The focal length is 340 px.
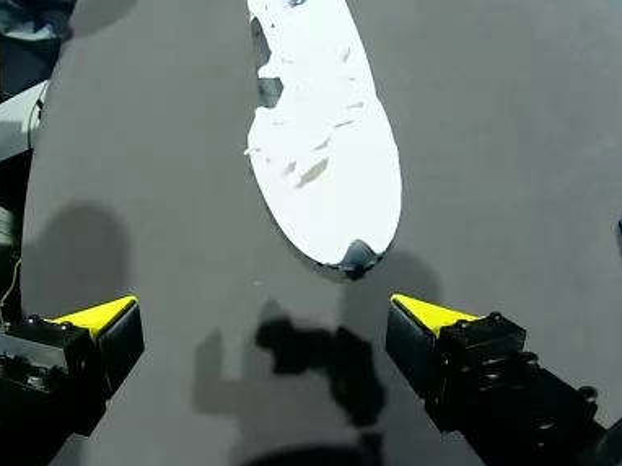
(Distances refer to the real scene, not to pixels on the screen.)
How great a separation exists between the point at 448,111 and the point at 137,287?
1.031ft

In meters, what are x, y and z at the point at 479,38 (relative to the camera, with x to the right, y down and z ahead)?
(0.198, -0.205, 0.309)

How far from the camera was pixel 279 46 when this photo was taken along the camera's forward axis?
0.212 meters

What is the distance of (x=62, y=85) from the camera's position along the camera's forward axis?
1.086 ft

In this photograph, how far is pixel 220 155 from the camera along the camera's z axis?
0.288 m

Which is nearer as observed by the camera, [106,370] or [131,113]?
[106,370]

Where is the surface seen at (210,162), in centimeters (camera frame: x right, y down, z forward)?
(-8.7, -6.1, 28.7)

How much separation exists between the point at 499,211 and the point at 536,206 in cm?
4.2

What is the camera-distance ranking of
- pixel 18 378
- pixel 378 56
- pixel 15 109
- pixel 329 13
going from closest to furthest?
1. pixel 18 378
2. pixel 329 13
3. pixel 378 56
4. pixel 15 109

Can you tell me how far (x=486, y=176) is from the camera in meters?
0.268

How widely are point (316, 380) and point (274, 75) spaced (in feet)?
0.717

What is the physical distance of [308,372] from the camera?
23.9cm

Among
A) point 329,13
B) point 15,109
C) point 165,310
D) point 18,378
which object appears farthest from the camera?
point 15,109

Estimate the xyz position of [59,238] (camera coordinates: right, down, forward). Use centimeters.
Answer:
(-24.4, 1.5, 27.5)

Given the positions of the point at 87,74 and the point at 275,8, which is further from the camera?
the point at 87,74

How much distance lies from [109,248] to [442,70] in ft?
1.176

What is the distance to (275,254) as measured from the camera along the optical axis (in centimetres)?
26.3

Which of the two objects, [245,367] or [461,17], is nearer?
[245,367]

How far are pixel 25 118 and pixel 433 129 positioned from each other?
87.7cm

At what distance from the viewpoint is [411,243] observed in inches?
10.19

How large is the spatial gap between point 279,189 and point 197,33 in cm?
24.9

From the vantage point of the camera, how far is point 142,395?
23.6cm

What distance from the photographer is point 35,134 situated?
0.575m
